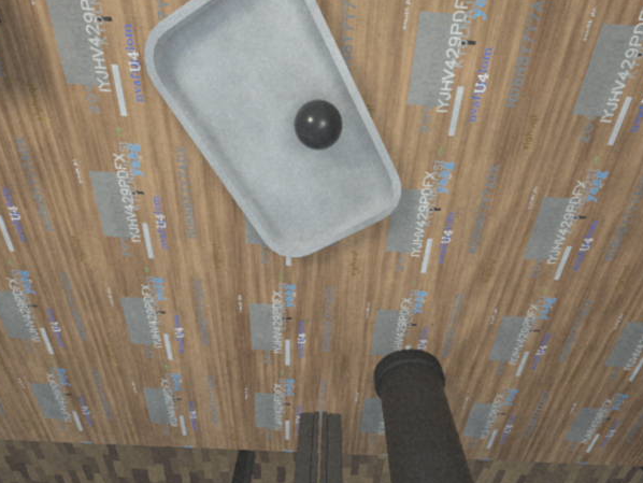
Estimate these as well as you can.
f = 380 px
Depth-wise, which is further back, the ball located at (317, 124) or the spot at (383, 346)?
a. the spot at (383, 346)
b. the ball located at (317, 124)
a. the spot at (383, 346)
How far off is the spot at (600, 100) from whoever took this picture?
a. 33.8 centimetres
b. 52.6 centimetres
a. 33.8 centimetres
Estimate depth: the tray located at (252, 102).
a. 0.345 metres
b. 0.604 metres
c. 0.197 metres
a. 0.345 metres
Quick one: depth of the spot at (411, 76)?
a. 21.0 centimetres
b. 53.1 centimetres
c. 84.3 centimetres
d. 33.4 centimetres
d. 33.4 centimetres
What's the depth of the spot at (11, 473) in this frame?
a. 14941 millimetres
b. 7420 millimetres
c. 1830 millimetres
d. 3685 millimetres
c. 1830 millimetres
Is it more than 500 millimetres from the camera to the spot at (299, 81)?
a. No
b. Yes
a. No
